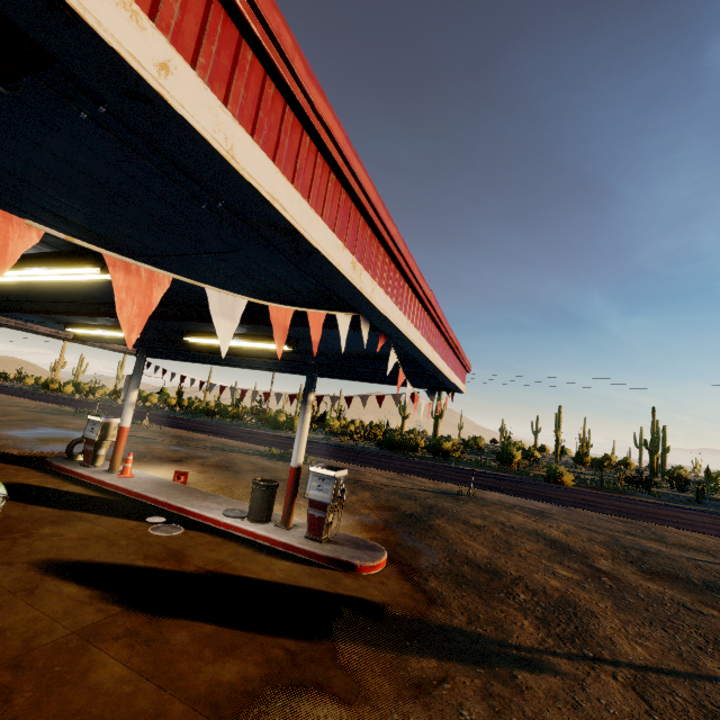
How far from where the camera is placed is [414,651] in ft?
16.0

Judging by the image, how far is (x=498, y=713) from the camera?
3.99m

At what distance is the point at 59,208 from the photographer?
3014 mm

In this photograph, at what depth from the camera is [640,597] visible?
7520 mm

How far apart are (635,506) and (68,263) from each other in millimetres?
23079

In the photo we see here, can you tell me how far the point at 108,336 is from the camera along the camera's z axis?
12070mm

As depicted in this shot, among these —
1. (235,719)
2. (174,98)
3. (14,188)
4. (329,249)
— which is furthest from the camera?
(235,719)

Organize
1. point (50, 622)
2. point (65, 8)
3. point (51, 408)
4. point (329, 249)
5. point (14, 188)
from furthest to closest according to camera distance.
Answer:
point (51, 408)
point (50, 622)
point (14, 188)
point (329, 249)
point (65, 8)

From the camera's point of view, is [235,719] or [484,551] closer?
[235,719]

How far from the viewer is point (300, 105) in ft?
6.43

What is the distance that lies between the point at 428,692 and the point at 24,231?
5.54 meters

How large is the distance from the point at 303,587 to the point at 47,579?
3718 mm

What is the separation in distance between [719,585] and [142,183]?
1338 centimetres

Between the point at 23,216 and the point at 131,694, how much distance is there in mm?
4661

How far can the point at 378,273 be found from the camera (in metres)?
3.39

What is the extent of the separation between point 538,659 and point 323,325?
217 inches

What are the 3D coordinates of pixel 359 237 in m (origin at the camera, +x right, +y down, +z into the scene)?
(0.00, -1.00, 2.94)

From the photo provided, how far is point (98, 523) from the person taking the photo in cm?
743

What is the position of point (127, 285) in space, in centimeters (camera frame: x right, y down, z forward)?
(-100, -32, 156)

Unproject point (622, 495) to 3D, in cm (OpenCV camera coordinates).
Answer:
(1624, 838, 2225)

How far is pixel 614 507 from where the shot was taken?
1634 centimetres

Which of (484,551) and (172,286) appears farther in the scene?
(484,551)

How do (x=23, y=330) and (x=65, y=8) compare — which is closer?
(x=65, y=8)
